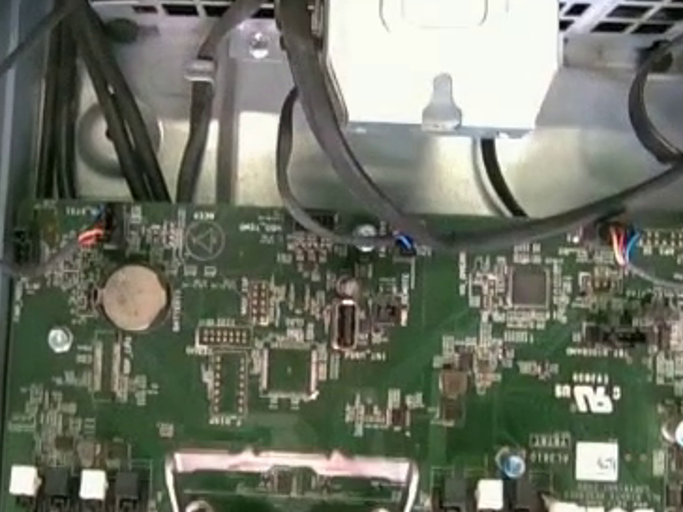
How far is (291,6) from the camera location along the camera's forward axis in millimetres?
171

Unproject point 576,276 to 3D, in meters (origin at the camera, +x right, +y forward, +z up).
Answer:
(0.073, 0.239, -0.006)

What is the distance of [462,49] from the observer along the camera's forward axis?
156 millimetres

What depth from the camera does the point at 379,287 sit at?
0.771 ft

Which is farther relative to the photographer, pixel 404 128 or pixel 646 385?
pixel 646 385

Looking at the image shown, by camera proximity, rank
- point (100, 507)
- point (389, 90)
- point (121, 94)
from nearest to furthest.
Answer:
point (389, 90) → point (100, 507) → point (121, 94)

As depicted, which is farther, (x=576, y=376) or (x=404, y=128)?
(x=576, y=376)

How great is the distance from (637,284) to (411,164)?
8.0 cm

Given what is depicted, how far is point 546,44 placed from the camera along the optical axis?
0.158 metres

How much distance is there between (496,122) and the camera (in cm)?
15.7

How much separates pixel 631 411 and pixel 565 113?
0.326 ft

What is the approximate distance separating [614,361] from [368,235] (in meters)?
0.086

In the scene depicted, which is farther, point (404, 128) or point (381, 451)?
point (381, 451)

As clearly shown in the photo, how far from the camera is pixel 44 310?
228mm

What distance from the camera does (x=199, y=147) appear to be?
247 millimetres

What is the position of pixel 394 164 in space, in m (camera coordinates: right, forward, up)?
(0.018, 0.251, 0.031)

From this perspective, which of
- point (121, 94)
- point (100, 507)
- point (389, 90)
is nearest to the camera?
point (389, 90)

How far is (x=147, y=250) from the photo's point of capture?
0.231 metres

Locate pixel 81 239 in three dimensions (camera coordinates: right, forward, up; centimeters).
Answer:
(-7.5, 20.9, 0.5)

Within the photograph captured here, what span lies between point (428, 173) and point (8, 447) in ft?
0.529

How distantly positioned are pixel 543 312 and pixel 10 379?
0.168 metres

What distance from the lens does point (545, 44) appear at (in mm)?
158

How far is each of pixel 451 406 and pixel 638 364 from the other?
0.060 metres
